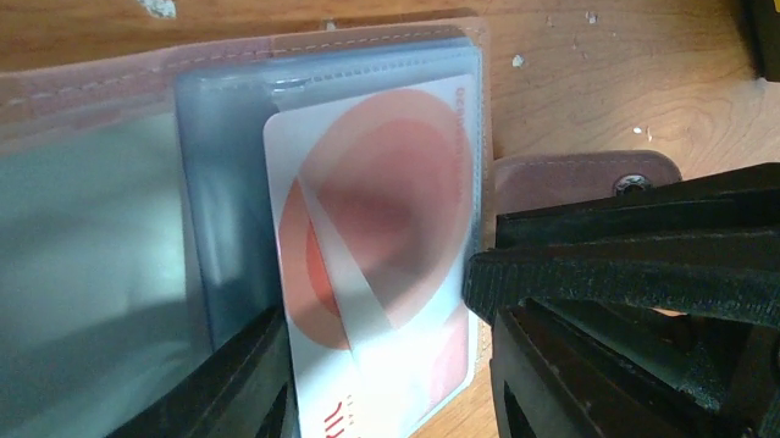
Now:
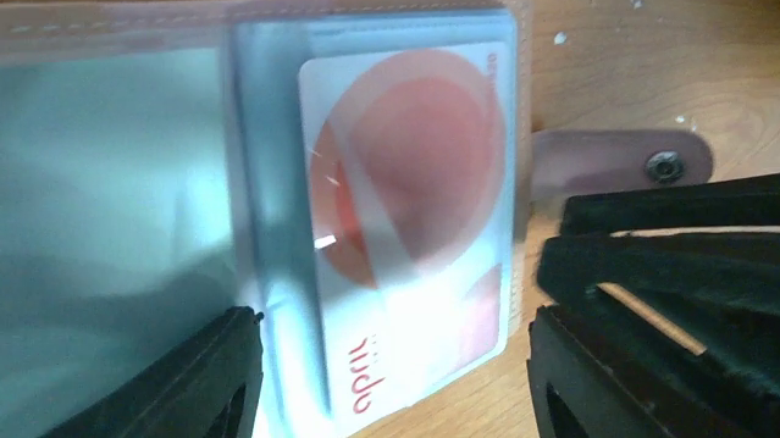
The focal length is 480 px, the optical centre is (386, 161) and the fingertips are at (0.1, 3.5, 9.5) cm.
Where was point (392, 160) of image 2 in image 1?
[362, 213]
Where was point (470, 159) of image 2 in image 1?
[439, 199]
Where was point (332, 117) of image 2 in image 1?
[300, 176]
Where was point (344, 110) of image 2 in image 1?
[313, 166]
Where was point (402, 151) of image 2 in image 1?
[371, 202]
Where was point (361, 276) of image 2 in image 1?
[335, 339]
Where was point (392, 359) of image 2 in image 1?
[368, 415]
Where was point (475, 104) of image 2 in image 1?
[444, 142]
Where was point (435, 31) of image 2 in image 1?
[401, 70]
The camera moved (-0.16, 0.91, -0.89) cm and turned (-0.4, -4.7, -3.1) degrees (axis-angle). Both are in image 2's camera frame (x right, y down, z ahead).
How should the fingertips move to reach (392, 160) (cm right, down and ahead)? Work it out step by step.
Same point in image 1: (362, 213)
Lens distortion: small
Without the rotation = (362, 213) rotated by (0.4, 4.7, 3.1) degrees = (399, 209)
Parallax in y = 209 − 160 = 49 px
Pixels from centre = 209 − 161 = 48 px
Depth = (focal length × move down − pixels from centre × move ahead) / parallax = (480 × 0.91 − 48 × (-0.89)) / 49 = (436.8 − (-42.72)) / 49 = 479.52 / 49 = 9.8 cm
Right of the camera = (x − centre x) × depth / focal length = (392 − 386) × 9.8 / 480 = 0.1 cm
Down from the camera = (y − centre y) × depth / focal length = (160 − 161) × 9.8 / 480 = 0.0 cm
From the fingertips = (right, down, depth) − fingertips = (0.1, 0.0, 9.8) − (0.1, 3.5, 9.5) = (0.0, -3.5, 0.3) cm
Is that point where the fingertips would close? no
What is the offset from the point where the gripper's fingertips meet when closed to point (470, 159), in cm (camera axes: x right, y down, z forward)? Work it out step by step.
Same point in image 1: (439, 199)
Lens distortion: small
Without the rotation = (439, 199) rotated by (0.4, 4.7, 3.1) degrees = (477, 200)
Parallax in y = 200 − 159 = 41 px
Pixels from centre = 200 − 161 = 39 px
Depth = (focal length × move down − pixels from centre × move ahead) / parallax = (480 × 0.91 − 39 × (-0.89)) / 41 = (436.8 − (-34.71)) / 41 = 471.51 / 41 = 11.5 cm
Right of the camera = (x − centre x) × depth / focal length = (470 − 386) × 11.5 / 480 = 2.0 cm
Down from the camera = (y − centre y) × depth / focal length = (159 − 161) × 11.5 / 480 = 0.0 cm
From the fingertips = (right, down, depth) − fingertips = (2.0, 0.0, 11.5) − (0.1, 3.5, 9.5) = (1.9, -3.5, 2.0) cm
Is that point where the fingertips would close? no
